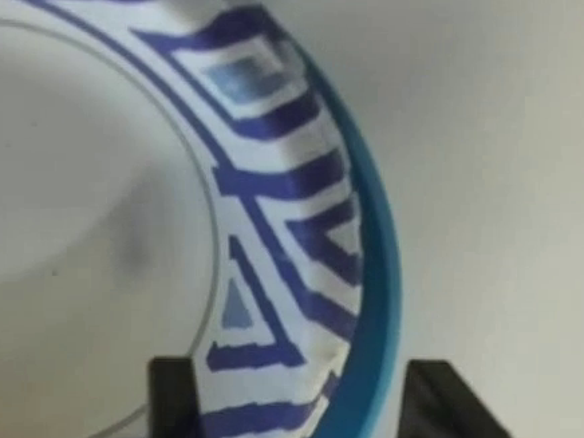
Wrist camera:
What's the depth to the surface at <146, 327>, in centimetres? Tell me briefly.
Answer:
Somewhere near 21.8 centimetres.
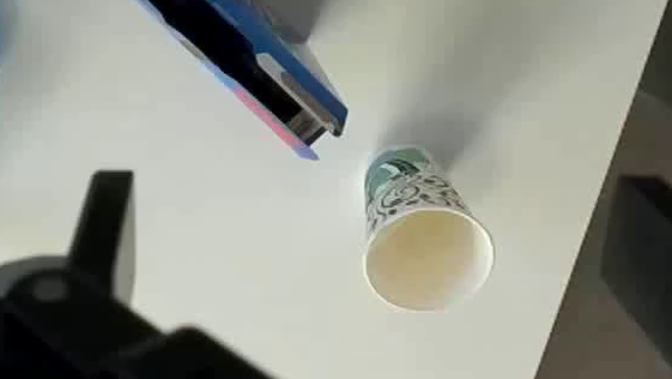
What's the depth to the patterned paper cup near <418, 208>, in centimetres? Tell me briefly.
Answer:
Somewhere near 62.7 centimetres.
